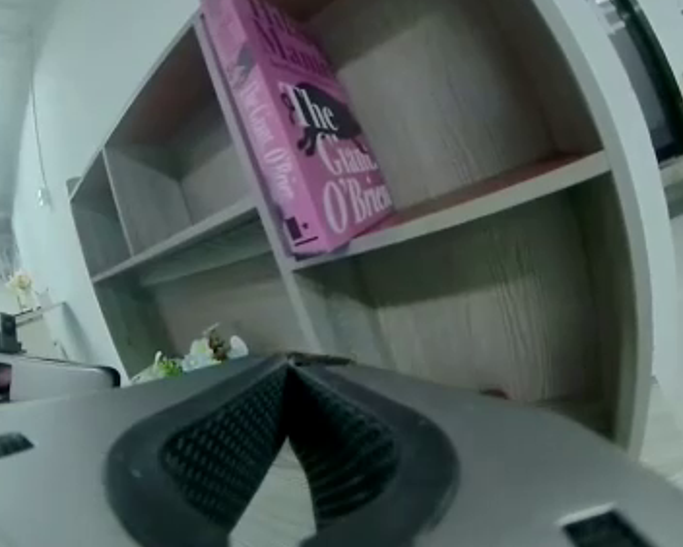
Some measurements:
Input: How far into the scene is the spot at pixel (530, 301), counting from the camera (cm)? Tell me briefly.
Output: In this image, the depth of the spot at pixel (530, 301) is roughly 31.4 cm.
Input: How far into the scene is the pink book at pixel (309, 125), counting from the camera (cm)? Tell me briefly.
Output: In this image, the depth of the pink book at pixel (309, 125) is roughly 21.4 cm.
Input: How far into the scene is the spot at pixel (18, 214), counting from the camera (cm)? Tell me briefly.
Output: In this image, the depth of the spot at pixel (18, 214) is roughly 176.7 cm.
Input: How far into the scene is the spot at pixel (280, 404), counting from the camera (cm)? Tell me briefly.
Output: In this image, the depth of the spot at pixel (280, 404) is roughly 10.9 cm.
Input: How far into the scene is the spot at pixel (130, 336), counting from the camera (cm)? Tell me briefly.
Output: In this image, the depth of the spot at pixel (130, 336) is roughly 63.4 cm.
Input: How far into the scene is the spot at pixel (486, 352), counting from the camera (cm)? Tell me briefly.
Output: In this image, the depth of the spot at pixel (486, 352) is roughly 35.6 cm.
